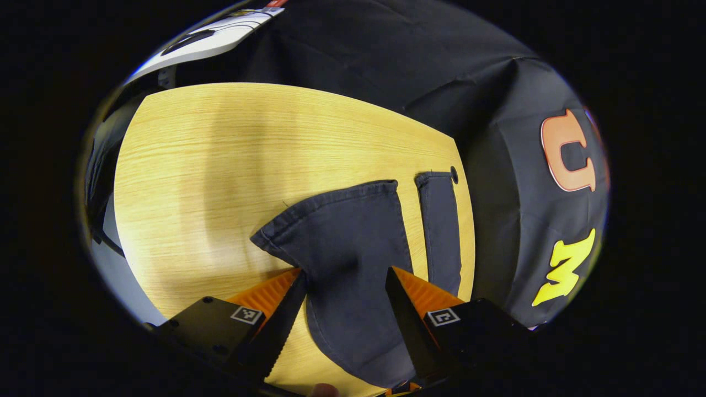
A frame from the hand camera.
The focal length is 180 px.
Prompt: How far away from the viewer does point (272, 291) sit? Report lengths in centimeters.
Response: 9.3 cm

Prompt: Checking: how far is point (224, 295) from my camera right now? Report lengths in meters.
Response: 0.091 m

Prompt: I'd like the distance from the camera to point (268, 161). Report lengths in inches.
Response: 5.3 in

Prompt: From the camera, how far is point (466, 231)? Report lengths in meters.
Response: 0.434 m

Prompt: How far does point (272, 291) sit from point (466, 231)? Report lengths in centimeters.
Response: 51.6 cm

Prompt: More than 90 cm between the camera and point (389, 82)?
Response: No

